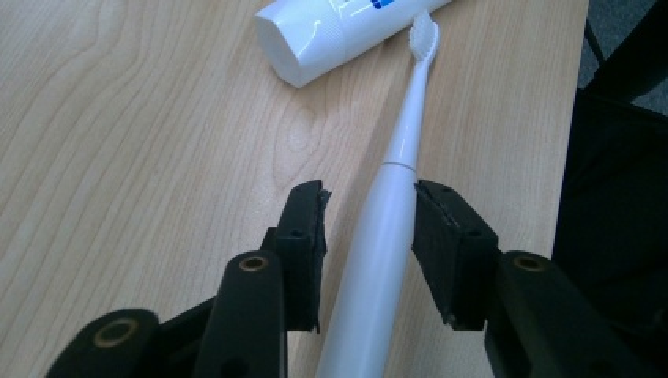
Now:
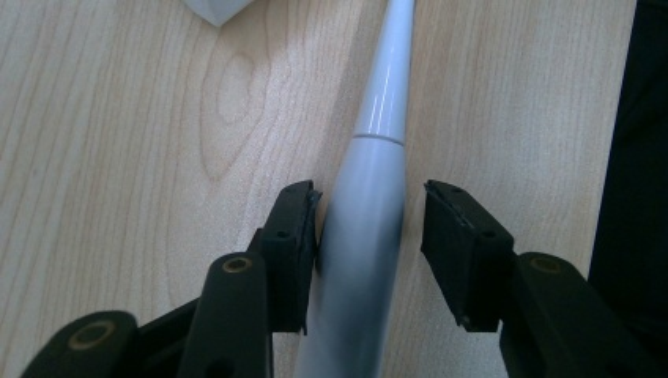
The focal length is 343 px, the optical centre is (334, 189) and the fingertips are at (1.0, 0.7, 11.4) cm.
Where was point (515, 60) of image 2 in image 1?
[493, 127]
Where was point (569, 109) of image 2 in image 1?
[531, 161]
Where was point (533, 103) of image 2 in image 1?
[506, 156]
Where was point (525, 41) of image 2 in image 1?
[500, 115]
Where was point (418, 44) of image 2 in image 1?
[427, 111]
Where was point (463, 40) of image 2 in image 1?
[458, 111]
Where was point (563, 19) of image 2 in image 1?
[525, 104]
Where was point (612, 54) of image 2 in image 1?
[559, 129]
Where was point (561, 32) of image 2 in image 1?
[524, 112]
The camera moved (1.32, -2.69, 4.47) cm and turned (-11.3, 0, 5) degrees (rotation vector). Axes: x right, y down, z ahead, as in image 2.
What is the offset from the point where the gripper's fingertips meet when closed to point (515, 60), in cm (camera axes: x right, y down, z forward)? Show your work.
Same point in image 1: (493, 127)
Lens distortion: small
Without the rotation = (493, 127) rotated by (11.3, 0, -5) degrees = (493, 39)
Shift in x = 493 - 515 = -22 px
Pixels from centre = 493 - 334 = 159 px
Depth = (focal length * move right - pixels from centre * move ahead) / shift = (343 * 1.32 - 159 * 4.47) / (-22) = (452.76 - 710.73) / (-22) = -257.97 / (-22) = 11.7 cm
Right of the camera = (x - centre x) * depth / focal length = (515 - 334) * 11.7 / 343 = 6.2 cm
Down from the camera = (y - centre y) * depth / focal length = (60 - 189) * 11.7 / 343 = -4.4 cm
Offset = (right, down, depth) - fingertips = (6.2, -4.4, 11.7) - (1.0, 0.7, 11.4) = (5.2, -5.1, 0.3) cm
Would closing now pinch that exact spot? no
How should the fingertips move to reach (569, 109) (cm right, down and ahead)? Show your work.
Same point in image 1: (531, 161)
Lens distortion: small
Without the rotation = (531, 161) rotated by (11.3, 0, -5) degrees = (533, 73)
Shift in x = 533 - 569 = -36 px
Pixels from centre = 533 - 334 = 199 px
Depth = (focal length * move right - pixels from centre * move ahead) / shift = (343 * 1.32 - 199 * 4.47) / (-36) = (452.76 - 889.53) / (-36) = -436.77 / (-36) = 12.1 cm
Right of the camera = (x - centre x) * depth / focal length = (569 - 334) * 12.1 / 343 = 8.3 cm
Down from the camera = (y - centre y) * depth / focal length = (109 - 189) * 12.1 / 343 = -2.8 cm
Offset = (right, down, depth) - fingertips = (8.3, -2.8, 12.1) - (1.0, 0.7, 11.4) = (7.3, -3.5, 0.7) cm
Would closing now pinch that exact spot? no
